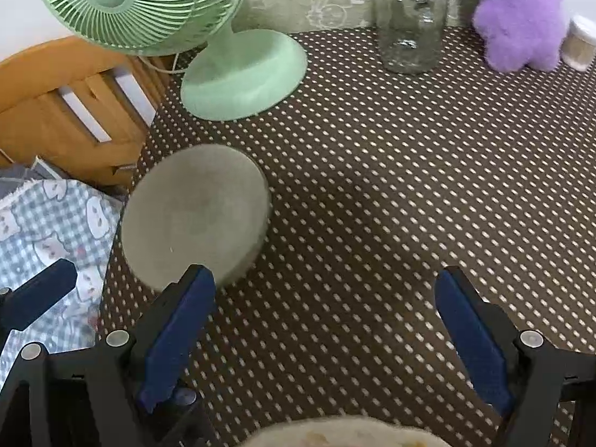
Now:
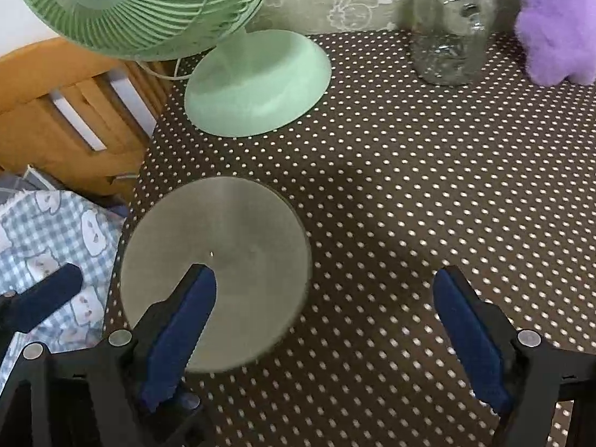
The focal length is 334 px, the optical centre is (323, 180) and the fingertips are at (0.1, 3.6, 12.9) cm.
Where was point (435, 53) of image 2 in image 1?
[398, 45]
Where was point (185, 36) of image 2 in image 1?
[178, 35]
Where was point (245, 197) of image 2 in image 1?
[233, 176]
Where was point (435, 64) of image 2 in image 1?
[398, 55]
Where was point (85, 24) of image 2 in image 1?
[99, 26]
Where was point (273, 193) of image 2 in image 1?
[257, 170]
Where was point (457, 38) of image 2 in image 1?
[414, 32]
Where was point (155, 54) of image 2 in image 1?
[155, 50]
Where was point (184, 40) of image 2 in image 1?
[178, 38]
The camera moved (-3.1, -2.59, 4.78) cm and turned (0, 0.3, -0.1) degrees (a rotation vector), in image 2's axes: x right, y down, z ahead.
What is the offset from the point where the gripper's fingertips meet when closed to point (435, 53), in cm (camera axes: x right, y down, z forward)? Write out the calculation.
Same point in image 1: (398, 45)
Lens distortion: too large to triangulate
Estimated depth ≈ 29.4 cm
Right of the camera ≈ 10.8 cm
Down from the camera ≈ -12.4 cm
Offset = (right, down, depth) - fingertips = (10.8, -12.4, 29.4) - (0.1, 3.6, 12.9) = (10.7, -16.0, 16.5) cm
Would the fingertips close on that exact spot? no
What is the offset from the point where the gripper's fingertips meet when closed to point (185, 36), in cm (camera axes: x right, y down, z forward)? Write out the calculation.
Same point in image 1: (178, 35)
Lens distortion: too large to triangulate
Estimated depth ≈ 19.9 cm
Right of the camera ≈ -9.5 cm
Down from the camera ≈ -9.9 cm
Offset = (right, down, depth) - fingertips = (-9.5, -9.9, 19.9) - (0.1, 3.6, 12.9) = (-9.6, -13.5, 7.0) cm
Would the fingertips close on that exact spot? no
